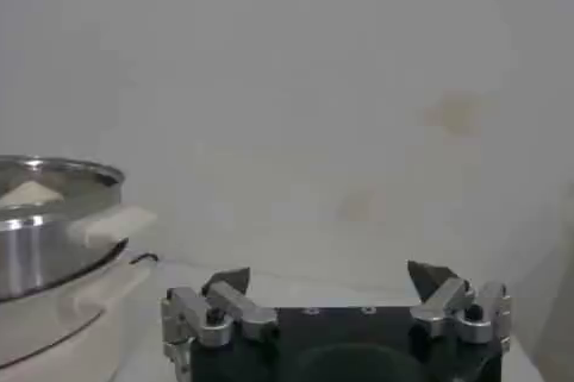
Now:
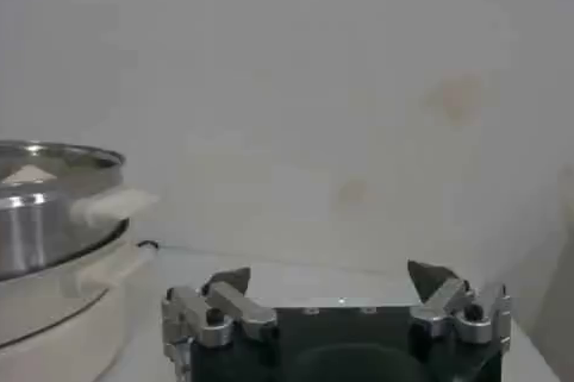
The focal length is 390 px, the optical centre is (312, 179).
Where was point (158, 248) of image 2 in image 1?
[158, 261]
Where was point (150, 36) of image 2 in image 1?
[154, 49]
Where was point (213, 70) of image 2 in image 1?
[216, 84]
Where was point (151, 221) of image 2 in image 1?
[150, 236]
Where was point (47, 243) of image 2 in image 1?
[44, 265]
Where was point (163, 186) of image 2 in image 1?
[164, 198]
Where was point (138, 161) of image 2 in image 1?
[138, 173]
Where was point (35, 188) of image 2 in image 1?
[33, 211]
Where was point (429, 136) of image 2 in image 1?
[431, 152]
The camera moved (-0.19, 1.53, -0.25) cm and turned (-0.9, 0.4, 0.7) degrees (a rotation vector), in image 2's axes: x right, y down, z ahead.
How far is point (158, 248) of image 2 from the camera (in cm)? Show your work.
Match in image 1: (158, 261)
Lens distortion: small
Without the rotation = (158, 261) rotated by (0.9, -0.4, -0.7) degrees = (156, 257)
Disparity in y = 257 − 248 = 9 px, too small to triangulate
Depth by eye ≈ 74.7 cm
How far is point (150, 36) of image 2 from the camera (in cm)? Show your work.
Match in image 1: (154, 49)
Lens distortion: small
Without the rotation = (154, 49) rotated by (0.9, -0.4, -0.7) degrees = (148, 44)
Disparity in y = 44 − 36 = 8 px, too small to triangulate
Depth by eye ≈ 68.6 cm
